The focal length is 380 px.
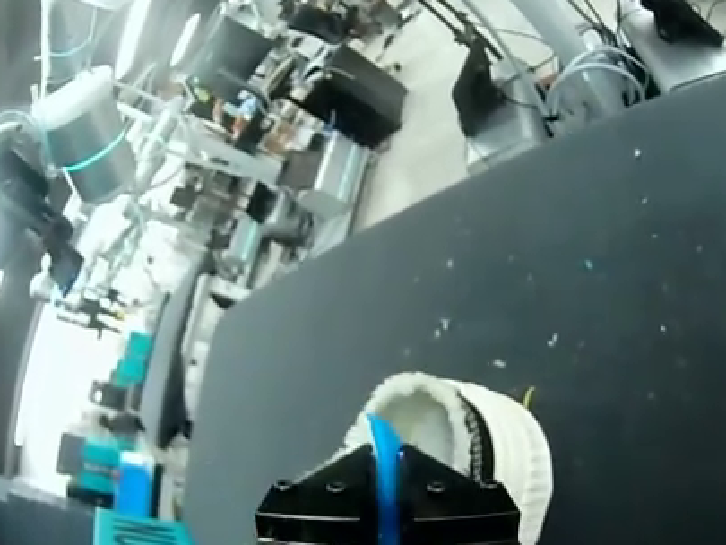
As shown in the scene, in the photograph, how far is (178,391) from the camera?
110.8 cm

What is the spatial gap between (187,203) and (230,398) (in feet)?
11.37

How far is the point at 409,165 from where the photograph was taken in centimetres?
179.0

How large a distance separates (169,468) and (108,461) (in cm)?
67.8

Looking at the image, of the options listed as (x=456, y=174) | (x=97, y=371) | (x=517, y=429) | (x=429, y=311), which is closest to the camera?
(x=517, y=429)

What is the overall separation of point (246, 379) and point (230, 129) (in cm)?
232.6

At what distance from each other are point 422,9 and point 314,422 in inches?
138.98

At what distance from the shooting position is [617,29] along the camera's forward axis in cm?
61.8

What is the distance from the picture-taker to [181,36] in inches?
158.77

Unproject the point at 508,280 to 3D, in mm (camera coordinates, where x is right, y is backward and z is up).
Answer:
(74, -183, -3)

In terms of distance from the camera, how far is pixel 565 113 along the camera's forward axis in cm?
76.9

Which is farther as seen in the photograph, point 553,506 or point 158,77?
point 158,77

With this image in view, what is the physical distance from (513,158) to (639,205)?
0.09m

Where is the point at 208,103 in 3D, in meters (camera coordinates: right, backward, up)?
(-1.047, -2.247, 1.169)

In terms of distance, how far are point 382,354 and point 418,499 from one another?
16.7cm

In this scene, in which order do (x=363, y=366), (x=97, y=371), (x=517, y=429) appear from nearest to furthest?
(x=517, y=429) → (x=363, y=366) → (x=97, y=371)

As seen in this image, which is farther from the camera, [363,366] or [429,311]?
[363,366]

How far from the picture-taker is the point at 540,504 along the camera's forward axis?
0.10 meters

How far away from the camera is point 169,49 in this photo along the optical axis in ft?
13.14

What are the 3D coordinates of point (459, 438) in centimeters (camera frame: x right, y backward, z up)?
(3.0, -10.7, -5.1)

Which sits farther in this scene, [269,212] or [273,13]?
[273,13]

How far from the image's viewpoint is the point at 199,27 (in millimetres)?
3993

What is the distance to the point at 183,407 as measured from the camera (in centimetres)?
110.6
